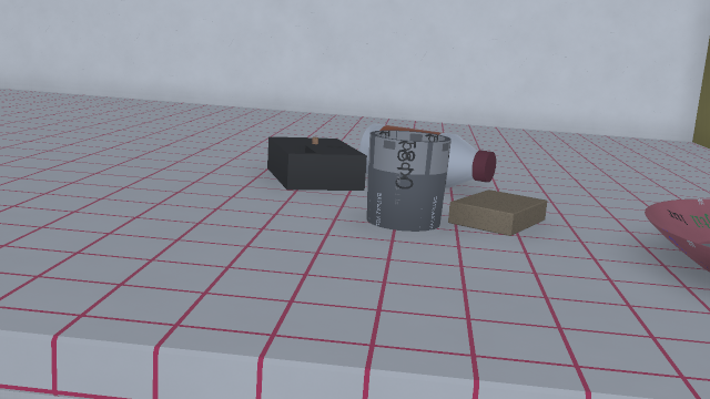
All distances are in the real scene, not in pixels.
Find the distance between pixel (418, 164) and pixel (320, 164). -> 0.155 m.
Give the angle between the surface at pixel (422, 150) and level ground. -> 89 degrees.
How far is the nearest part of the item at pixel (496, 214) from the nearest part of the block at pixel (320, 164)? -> 0.115 m.
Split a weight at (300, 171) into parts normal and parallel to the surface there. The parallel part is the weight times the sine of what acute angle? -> 90 degrees.
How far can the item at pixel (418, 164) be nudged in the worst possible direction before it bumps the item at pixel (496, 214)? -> 0.007 m.
